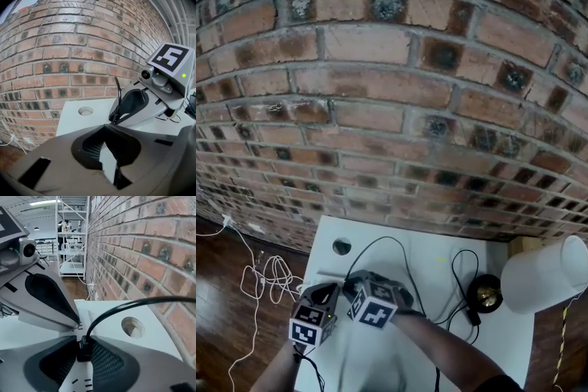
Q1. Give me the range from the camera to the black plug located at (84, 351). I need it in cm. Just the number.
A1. 9.9

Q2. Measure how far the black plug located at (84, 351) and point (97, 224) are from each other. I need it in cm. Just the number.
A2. 111.8

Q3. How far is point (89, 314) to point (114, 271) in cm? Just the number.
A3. 36.1

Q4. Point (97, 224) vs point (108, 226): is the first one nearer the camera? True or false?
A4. False

